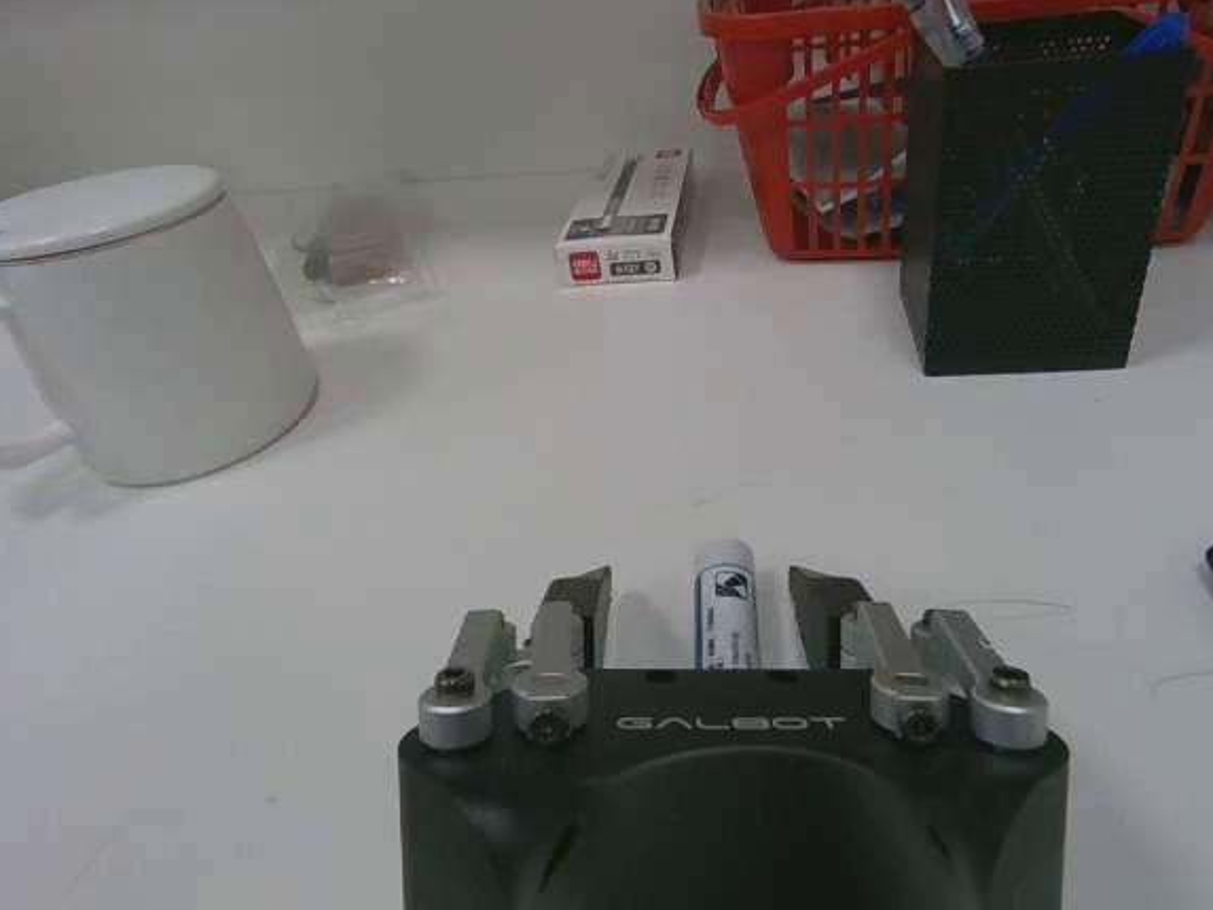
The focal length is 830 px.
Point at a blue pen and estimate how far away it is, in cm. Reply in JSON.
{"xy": [1154, 34], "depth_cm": 23.8}
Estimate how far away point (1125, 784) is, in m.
0.174
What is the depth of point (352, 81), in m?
0.558
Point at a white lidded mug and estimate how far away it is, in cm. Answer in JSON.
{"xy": [142, 318], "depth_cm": 27.7}
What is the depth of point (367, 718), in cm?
21.1
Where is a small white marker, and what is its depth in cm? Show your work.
Position in the image: (718, 604)
Endpoints: (695, 605), (756, 605)
Size in the image = 756 - 695 = 61 px
Actual size: about 1.5 cm
Distance = focal length * actual size / size in the image = 830 * 1.5 / 61 = 20.4 cm
